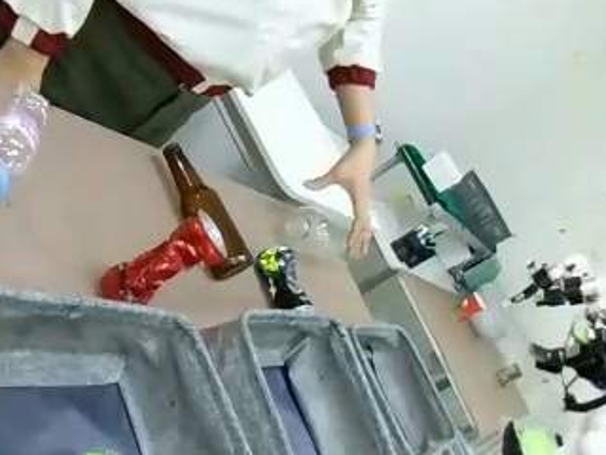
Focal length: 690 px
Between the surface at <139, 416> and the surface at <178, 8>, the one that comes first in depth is the surface at <139, 416>.
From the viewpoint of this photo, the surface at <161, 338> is 57.5 centimetres away.
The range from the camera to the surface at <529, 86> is 291.2 centimetres.
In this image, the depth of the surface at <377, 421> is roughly 83.4 centimetres.
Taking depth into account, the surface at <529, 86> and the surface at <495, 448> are 159.4 centimetres apart.
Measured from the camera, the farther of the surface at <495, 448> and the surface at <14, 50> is the surface at <495, 448>.
